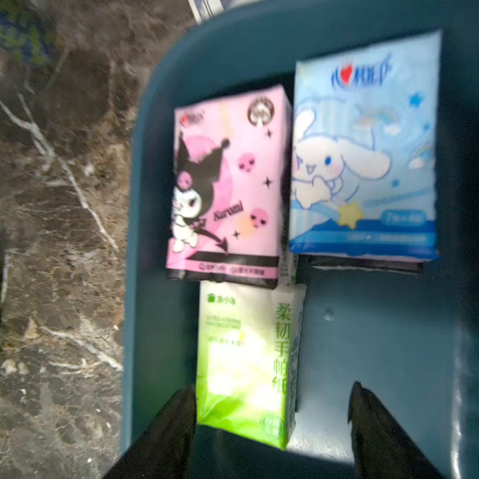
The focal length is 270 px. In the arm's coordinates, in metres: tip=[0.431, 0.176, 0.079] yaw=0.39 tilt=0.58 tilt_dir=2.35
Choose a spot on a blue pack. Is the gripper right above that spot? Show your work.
Blue pack: pixel (362, 157)
Spot straight below the gripper: (288, 364)
Error right in the picture ≈ 0.032 m
Error up in the picture ≈ 0.081 m
Picture right, in the arm's axes = (cos(yaw), sin(yaw)) = (cos(0.39), sin(0.39)) = (0.925, 0.380)
Picture up, in the arm's axes = (-sin(yaw), cos(yaw)) = (-0.380, 0.925)
Move = error right · picture right + error up · picture up = 0.032 · (0.925, 0.380) + 0.081 · (-0.380, 0.925) = (-0.001, 0.087) m
New position = tip + move = (0.431, 0.176) + (-0.001, 0.087) = (0.430, 0.263) m
Distance to move = √((-0.001)² + 0.087²) = 0.087 m
Lined up (within 0.02 m)? 0.087 ≥ 0.02, so no
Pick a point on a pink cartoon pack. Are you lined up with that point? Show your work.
Pink cartoon pack: pixel (226, 186)
Spot straight below the gripper: (288, 364)
Error right in the picture ≈ -0.021 m
Error up in the picture ≈ 0.073 m
Picture right, in the arm's axes = (cos(yaw), sin(yaw)) = (cos(0.39), sin(0.39)) = (0.925, 0.380)
Picture up, in the arm's axes = (-sin(yaw), cos(yaw)) = (-0.380, 0.925)
Move = error right · picture right + error up · picture up = -0.021 · (0.925, 0.380) + 0.073 · (-0.380, 0.925) = (-0.047, 0.060) m
New position = tip + move = (0.431, 0.176) + (-0.047, 0.060) = (0.384, 0.236) m
Distance to move = √((-0.047)² + 0.060²) = 0.076 m
Lined up (within 0.02 m)? 0.076 ≥ 0.02, so no
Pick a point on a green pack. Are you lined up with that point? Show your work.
Green pack: pixel (246, 356)
Spot straight below the gripper: (288, 364)
Error right in the picture ≈ -0.021 m
Error up in the picture ≈ 0.001 m
Picture right, in the arm's axes = (cos(yaw), sin(yaw)) = (cos(0.39), sin(0.39)) = (0.925, 0.380)
Picture up, in the arm's axes = (-sin(yaw), cos(yaw)) = (-0.380, 0.925)
Move = error right · picture right + error up · picture up = -0.021 · (0.925, 0.380) + 0.001 · (-0.380, 0.925) = (-0.020, -0.007) m
New position = tip + move = (0.431, 0.176) + (-0.020, -0.007) = (0.411, 0.169) m
Distance to move = √((-0.020)² + (-0.007)²) = 0.021 m
Lined up (within 0.02 m)? 0.021 ≥ 0.02, so no
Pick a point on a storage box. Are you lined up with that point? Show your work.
Storage box: pixel (387, 352)
Spot straight below the gripper: (288, 364)
Error right in the picture ≈ 0.050 m
Error up in the picture ≈ 0.000 m
Picture right, in the arm's axes = (cos(yaw), sin(yaw)) = (cos(0.39), sin(0.39)) = (0.925, 0.380)
Picture up, in the arm's axes = (-sin(yaw), cos(yaw)) = (-0.380, 0.925)
Move = error right · picture right + error up · picture up = 0.050 · (0.925, 0.380) + 0.000 · (-0.380, 0.925) = (0.046, 0.019) m
New position = tip + move = (0.431, 0.176) + (0.046, 0.019) = (0.477, 0.195) m
Distance to move = √(0.046² + 0.019²) = 0.050 m
Lined up (within 0.02 m)? 0.050 ≥ 0.02, so no
